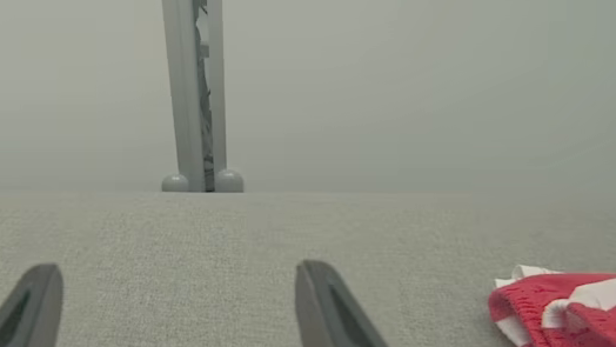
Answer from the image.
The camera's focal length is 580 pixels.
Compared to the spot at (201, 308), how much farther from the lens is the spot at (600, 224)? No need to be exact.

14 centimeters

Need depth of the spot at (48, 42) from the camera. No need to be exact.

71 centimeters

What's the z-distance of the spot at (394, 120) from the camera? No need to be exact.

79 centimeters

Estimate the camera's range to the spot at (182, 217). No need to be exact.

45 centimeters

